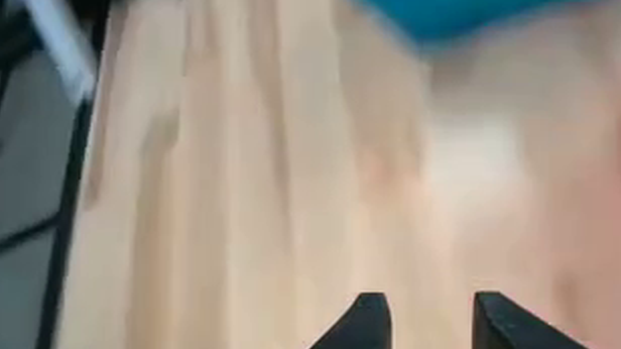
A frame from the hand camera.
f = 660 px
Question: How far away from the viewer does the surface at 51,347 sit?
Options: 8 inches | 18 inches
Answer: 18 inches

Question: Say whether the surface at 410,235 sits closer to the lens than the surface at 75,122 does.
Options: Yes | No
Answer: Yes

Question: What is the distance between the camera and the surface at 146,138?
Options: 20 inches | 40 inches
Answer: 20 inches

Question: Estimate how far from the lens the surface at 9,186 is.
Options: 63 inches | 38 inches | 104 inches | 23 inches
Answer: 23 inches

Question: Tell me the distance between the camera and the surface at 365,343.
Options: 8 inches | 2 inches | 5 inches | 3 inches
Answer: 3 inches

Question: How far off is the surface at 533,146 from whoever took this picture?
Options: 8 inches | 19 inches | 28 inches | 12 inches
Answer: 12 inches

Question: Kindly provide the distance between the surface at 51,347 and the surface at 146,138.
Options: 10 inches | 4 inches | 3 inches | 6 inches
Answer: 6 inches

